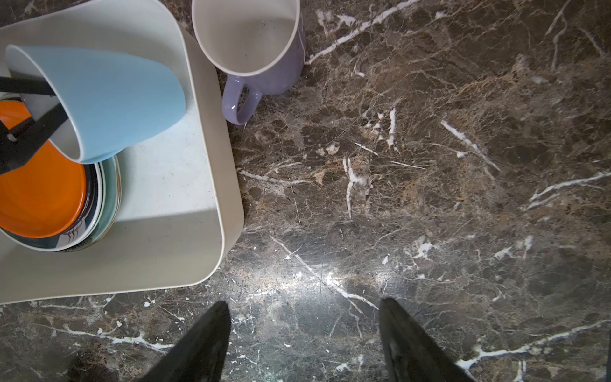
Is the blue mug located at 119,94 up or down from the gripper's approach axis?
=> up
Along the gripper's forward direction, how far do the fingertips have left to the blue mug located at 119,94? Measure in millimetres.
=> 139 millimetres
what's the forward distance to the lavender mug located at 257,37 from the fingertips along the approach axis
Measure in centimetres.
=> 23 centimetres
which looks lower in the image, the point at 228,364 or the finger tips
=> the point at 228,364
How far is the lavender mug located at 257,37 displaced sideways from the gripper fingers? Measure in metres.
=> 0.05 metres to the left
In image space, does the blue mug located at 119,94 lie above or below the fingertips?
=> above
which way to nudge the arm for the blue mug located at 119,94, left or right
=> left
